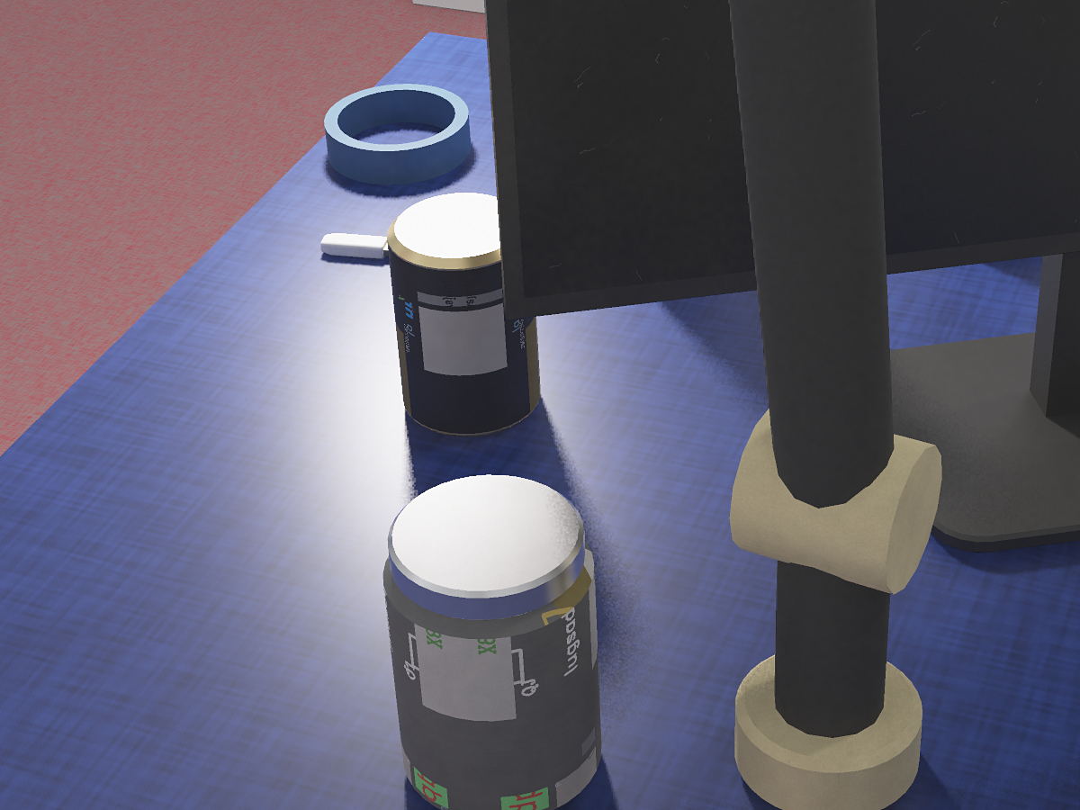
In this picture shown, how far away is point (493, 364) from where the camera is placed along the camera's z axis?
112.6cm

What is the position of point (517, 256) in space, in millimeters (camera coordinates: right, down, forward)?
(-11, -69, 1015)

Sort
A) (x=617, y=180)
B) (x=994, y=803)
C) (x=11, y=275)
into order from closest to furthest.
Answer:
(x=994, y=803) → (x=617, y=180) → (x=11, y=275)

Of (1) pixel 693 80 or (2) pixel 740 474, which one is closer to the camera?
(2) pixel 740 474

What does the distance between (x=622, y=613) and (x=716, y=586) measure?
1.92 inches

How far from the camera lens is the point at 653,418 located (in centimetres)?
116.0

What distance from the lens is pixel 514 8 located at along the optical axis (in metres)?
0.944

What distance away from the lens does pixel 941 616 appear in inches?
40.12

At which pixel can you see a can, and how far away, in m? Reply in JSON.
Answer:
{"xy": [458, 319], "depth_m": 1.107}

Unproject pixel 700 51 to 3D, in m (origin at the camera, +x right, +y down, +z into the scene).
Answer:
(0.071, -0.156, 0.969)

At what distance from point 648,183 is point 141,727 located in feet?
1.104

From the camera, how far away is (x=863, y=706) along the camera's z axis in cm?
90.1

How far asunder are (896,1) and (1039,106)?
93mm

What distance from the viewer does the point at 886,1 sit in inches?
38.14

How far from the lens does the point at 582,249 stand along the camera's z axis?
40.07 inches

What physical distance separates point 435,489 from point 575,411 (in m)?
0.271

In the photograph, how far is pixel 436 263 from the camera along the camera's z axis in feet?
3.582

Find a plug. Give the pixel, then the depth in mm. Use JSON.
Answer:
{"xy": [355, 246], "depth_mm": 1305}

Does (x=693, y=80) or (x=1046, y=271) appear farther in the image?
(x=1046, y=271)
